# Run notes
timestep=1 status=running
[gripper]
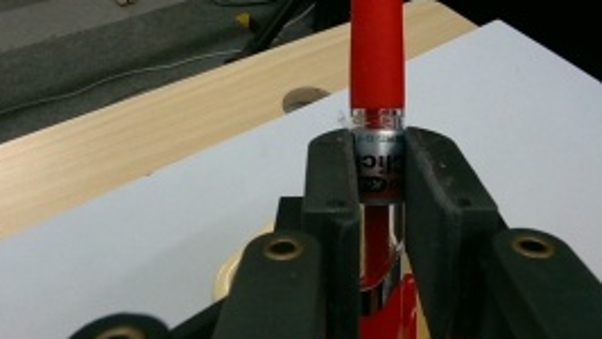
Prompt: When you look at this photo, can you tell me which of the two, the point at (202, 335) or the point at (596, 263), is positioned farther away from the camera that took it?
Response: The point at (596, 263)

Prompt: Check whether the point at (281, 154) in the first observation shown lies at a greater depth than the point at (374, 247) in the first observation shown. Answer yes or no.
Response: Yes

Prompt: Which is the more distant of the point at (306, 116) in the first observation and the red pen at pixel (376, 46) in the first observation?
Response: The point at (306, 116) in the first observation

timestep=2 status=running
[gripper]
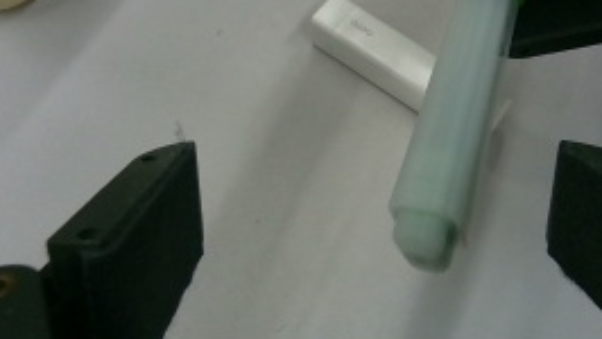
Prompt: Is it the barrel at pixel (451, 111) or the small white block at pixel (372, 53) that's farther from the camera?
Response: The small white block

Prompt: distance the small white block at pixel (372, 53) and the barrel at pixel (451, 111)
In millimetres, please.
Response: Around 99 mm

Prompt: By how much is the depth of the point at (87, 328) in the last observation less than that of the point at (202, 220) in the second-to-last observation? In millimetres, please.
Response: 247 mm

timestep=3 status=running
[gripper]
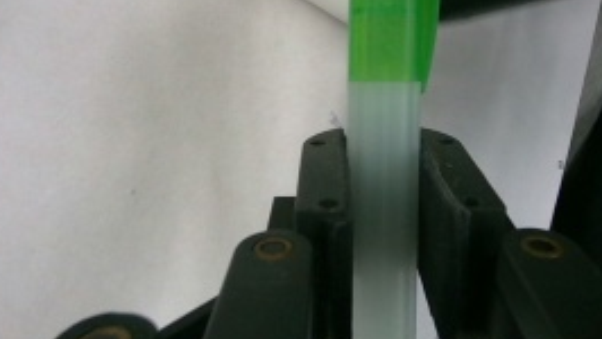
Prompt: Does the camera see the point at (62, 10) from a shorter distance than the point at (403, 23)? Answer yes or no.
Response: No

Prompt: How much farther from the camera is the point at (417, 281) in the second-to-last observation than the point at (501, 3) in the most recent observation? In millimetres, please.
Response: 78 mm

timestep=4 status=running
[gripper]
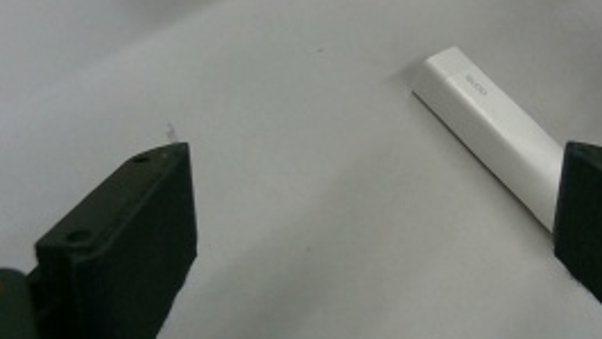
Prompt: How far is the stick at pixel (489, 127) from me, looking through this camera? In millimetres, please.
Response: Around 178 mm

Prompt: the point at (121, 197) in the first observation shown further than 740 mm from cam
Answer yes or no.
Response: No

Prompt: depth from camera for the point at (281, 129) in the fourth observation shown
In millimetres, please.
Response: Around 187 mm

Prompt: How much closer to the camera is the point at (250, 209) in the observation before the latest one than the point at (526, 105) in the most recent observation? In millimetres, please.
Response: 54 mm

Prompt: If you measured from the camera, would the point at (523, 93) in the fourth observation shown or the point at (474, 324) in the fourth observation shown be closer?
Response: The point at (474, 324) in the fourth observation shown

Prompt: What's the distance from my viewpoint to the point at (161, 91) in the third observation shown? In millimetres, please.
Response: Around 154 mm

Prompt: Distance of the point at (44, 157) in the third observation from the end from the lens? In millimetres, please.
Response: Around 207 mm

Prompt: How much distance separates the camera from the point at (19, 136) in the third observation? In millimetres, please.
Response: Around 148 mm

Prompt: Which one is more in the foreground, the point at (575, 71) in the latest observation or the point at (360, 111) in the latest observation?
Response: The point at (360, 111) in the latest observation

